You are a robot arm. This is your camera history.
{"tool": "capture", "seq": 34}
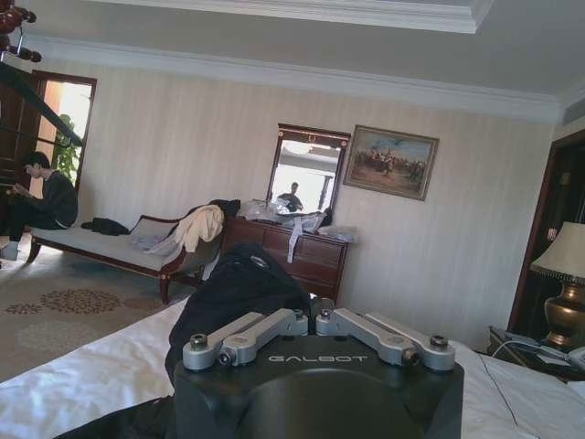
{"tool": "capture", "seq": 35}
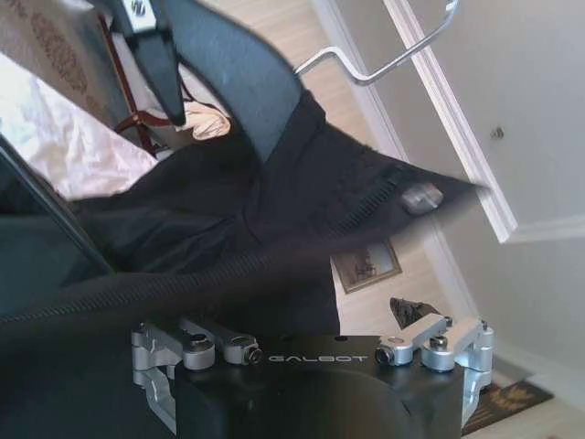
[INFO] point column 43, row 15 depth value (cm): 265
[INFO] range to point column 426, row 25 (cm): 268
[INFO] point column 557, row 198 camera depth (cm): 214
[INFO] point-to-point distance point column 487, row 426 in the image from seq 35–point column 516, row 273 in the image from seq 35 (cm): 108
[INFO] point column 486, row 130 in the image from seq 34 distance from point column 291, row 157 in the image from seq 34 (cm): 190
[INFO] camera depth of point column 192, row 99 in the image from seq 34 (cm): 404
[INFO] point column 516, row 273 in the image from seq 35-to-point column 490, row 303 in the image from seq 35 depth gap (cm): 59
